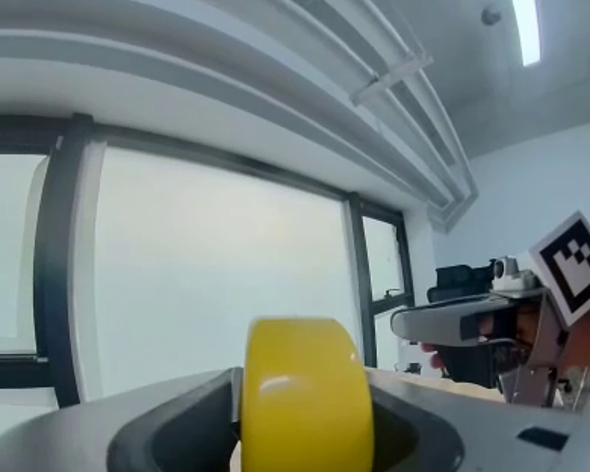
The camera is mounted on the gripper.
What distance separates the yellow tape measure at pixel x=307, y=436 from the spot at x=407, y=245, in inches? Leave out the unit. -> 96.7
What distance separates the spot at x=333, y=303 from the spot at x=363, y=139, in inches? Leave out the unit. -> 42.9
What distance separates the spot at x=105, y=177 from the spot at x=342, y=421, in inches? Leave out the unit. -> 41.0
What distance separates the spot at x=191, y=150 from the spot at x=250, y=251, in inches? Leave out the unit. -> 21.5
